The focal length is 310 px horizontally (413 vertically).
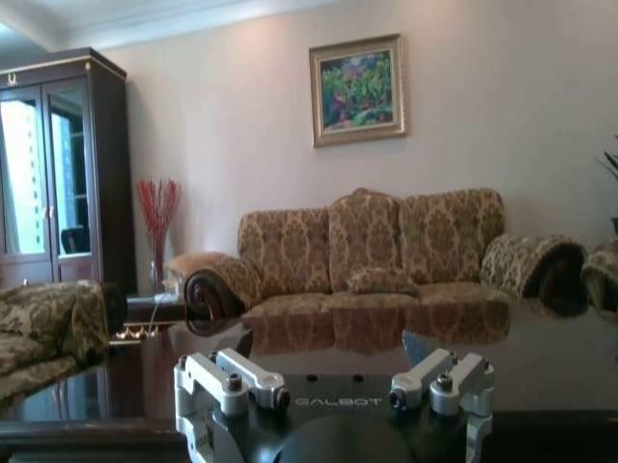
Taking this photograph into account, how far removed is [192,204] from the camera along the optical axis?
9.630 feet

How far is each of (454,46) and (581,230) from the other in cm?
149.8

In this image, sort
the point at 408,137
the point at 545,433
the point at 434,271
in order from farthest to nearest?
the point at 408,137, the point at 434,271, the point at 545,433

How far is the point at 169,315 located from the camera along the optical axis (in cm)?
206.1

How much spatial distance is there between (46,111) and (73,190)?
54.9 centimetres

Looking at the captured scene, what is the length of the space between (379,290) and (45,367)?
64.29 inches

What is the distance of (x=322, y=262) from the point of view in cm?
242.7

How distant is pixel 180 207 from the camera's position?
9.687 feet

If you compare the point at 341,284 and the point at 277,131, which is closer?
the point at 341,284

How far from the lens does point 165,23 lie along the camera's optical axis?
2961 mm

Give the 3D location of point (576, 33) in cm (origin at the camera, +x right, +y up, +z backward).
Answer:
(209.9, 119.7, -245.7)

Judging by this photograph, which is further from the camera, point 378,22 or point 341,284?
point 378,22

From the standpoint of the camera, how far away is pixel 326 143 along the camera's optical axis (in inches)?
108.15

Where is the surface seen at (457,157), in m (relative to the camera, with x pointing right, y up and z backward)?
(1.218, 0.488, -2.602)

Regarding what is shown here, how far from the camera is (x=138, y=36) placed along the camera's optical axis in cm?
300.6

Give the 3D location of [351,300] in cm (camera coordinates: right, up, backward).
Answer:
(23.3, -28.5, -183.7)

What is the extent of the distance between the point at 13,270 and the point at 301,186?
2.589 meters

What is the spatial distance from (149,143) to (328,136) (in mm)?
1725

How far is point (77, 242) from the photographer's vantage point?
2681 millimetres

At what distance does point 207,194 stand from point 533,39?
2935 mm

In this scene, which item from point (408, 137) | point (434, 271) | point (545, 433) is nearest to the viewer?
point (545, 433)

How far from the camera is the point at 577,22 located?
2.456m
